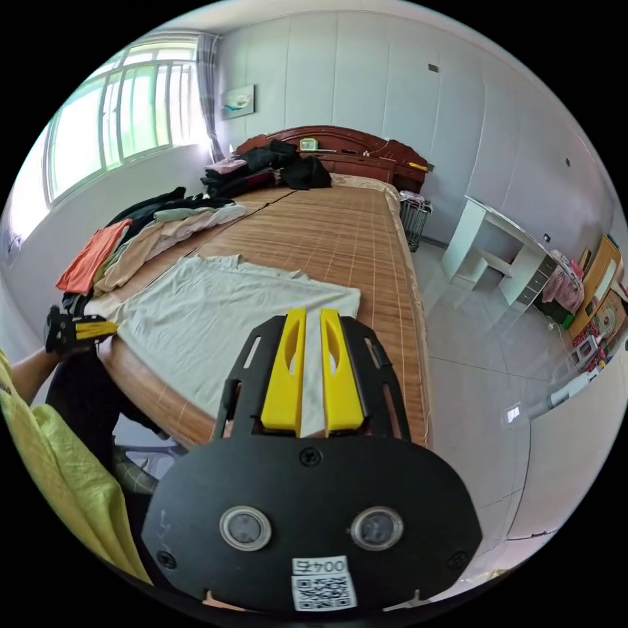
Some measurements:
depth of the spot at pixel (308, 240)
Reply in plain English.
About 629mm.
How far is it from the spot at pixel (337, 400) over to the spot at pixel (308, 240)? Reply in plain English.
My estimate is 646mm.
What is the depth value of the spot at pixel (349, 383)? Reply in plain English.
It's 73mm away.
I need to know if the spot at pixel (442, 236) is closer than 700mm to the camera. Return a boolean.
False
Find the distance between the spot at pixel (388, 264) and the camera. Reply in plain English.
546mm from the camera.
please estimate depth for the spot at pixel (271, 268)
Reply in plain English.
483mm or so.
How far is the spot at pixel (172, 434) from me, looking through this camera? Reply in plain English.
It's about 198mm away.
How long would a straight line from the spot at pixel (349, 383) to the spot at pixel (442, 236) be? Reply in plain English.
Estimated: 2627mm.
